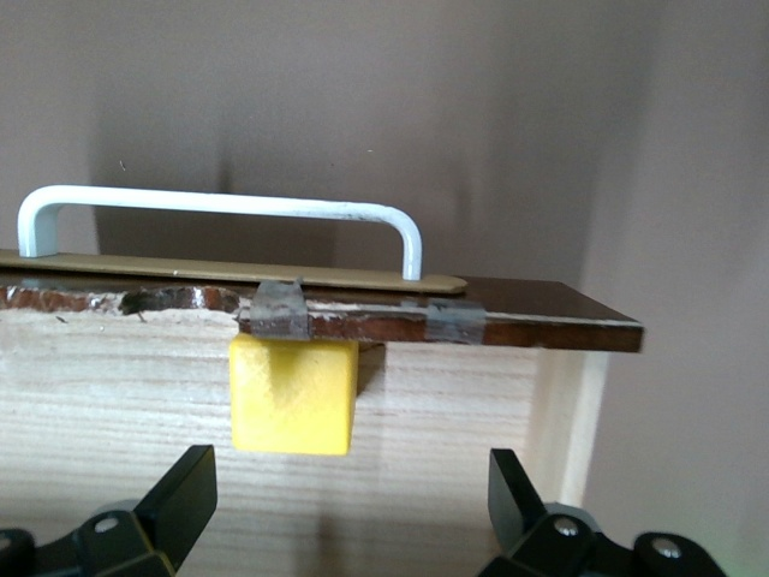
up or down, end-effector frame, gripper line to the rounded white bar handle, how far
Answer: up 7.6cm
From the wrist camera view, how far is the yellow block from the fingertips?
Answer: 4.2cm
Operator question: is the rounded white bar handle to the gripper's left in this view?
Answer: yes
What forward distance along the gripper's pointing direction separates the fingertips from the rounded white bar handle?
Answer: 4.3cm
